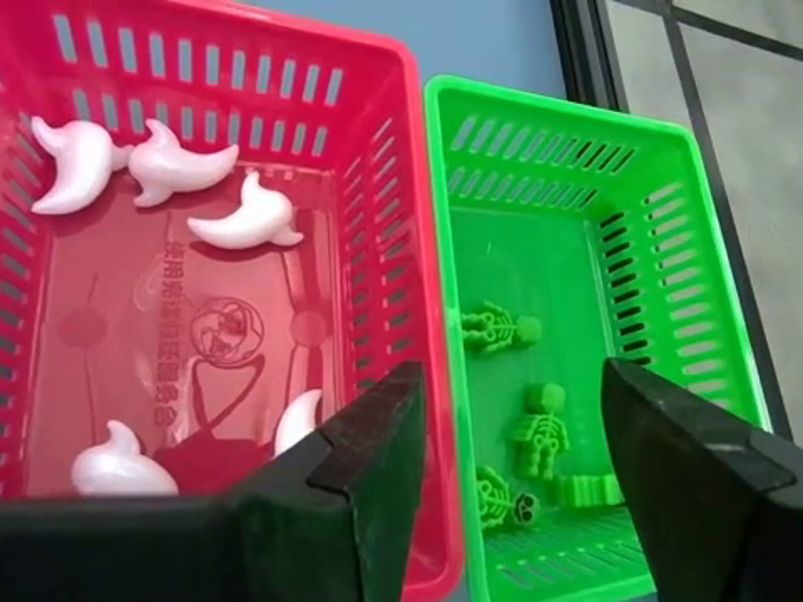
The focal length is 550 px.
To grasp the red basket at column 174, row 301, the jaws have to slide left.
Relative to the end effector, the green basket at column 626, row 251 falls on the right.
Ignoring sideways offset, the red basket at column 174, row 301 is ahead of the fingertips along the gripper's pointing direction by six centimetres.
